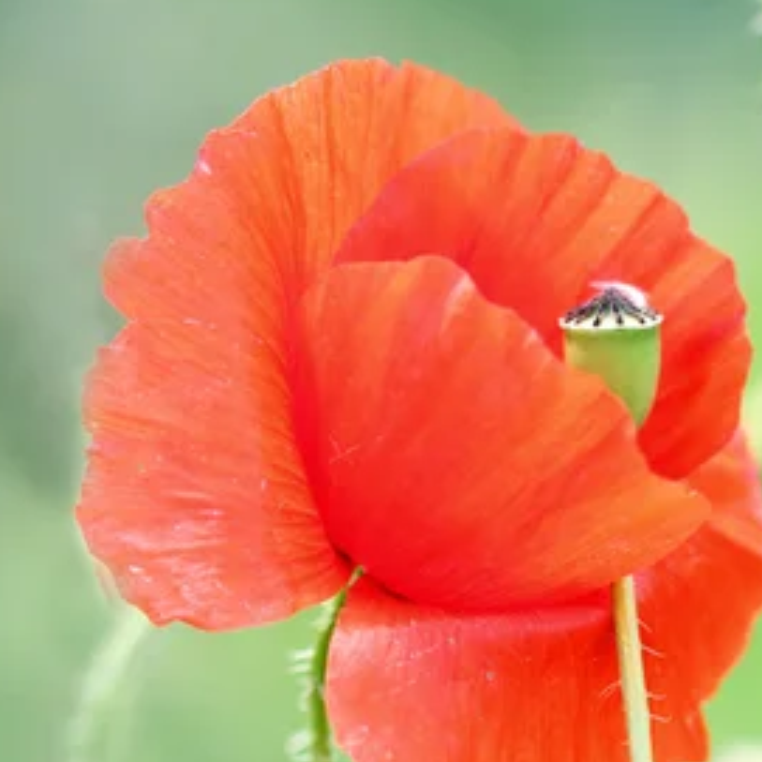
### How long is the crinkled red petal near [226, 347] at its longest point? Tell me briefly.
1.8 in.

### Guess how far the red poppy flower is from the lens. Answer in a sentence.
Its depth is about 11.4 in.

